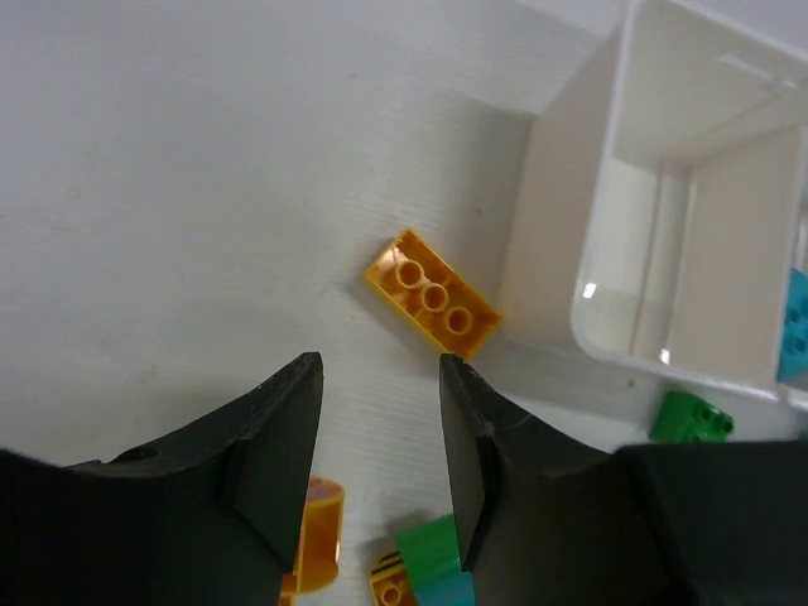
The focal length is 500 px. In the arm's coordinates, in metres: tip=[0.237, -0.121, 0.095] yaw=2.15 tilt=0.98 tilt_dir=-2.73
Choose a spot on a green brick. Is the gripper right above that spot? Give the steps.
Green brick: at (427, 546)
Where the gripper would land: (348, 357)
Gap right in the picture ≈ 0.032 m
Gap up in the picture ≈ -0.082 m
Picture right, in the arm's axes = (cos(yaw), sin(yaw)) = (cos(2.15), sin(2.15)) = (-0.547, 0.837)
Picture up, in the arm's axes = (-sin(yaw), cos(yaw)) = (-0.837, -0.547)
Move = gap right × picture right + gap up × picture up = 0.032 × (-0.547, 0.837) + (-0.082) × (-0.837, -0.547) = (0.051, 0.072) m
Target = tip + move = (0.237, -0.121) + (0.051, 0.072) = (0.288, -0.049) m
Distance to move = √(0.051² + 0.072²) = 0.088 m
Lined up (within 0.02 m)? 0.088 ≥ 0.02, so no
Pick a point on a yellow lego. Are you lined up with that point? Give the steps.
Yellow lego: at (410, 277)
Where the gripper would land: (348, 357)
Gap right in the picture ≈ 0.027 m
Gap up in the picture ≈ 0.037 m
Picture right, in the arm's axes = (cos(yaw), sin(yaw)) = (cos(2.15), sin(2.15)) = (-0.547, 0.837)
Picture up, in the arm's axes = (-sin(yaw), cos(yaw)) = (-0.837, -0.547)
Move = gap right × picture right + gap up × picture up = 0.027 × (-0.547, 0.837) + 0.037 × (-0.837, -0.547) = (-0.046, 0.002) m
Target = tip + move = (0.237, -0.121) + (-0.046, 0.002) = (0.191, -0.119) m
Distance to move = √((-0.046)² + 0.002²) = 0.046 m
Lined up (within 0.02 m)? 0.046 ≥ 0.02, so no
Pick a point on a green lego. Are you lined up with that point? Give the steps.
Green lego: at (691, 419)
Where the gripper would land: (348, 357)
Gap right in the picture ≈ 0.185 m
Gap up in the picture ≈ -0.035 m
Picture right, in the arm's axes = (cos(yaw), sin(yaw)) = (cos(2.15), sin(2.15)) = (-0.547, 0.837)
Picture up, in the arm's axes = (-sin(yaw), cos(yaw)) = (-0.837, -0.547)
Move = gap right × picture right + gap up × picture up = 0.185 × (-0.547, 0.837) + (-0.035) × (-0.837, -0.547) = (-0.072, 0.174) m
Target = tip + move = (0.237, -0.121) + (-0.072, 0.174) = (0.165, 0.053) m
Distance to move = √((-0.072)² + 0.174²) = 0.188 m
Lined up (within 0.02 m)? 0.188 ≥ 0.02, so no
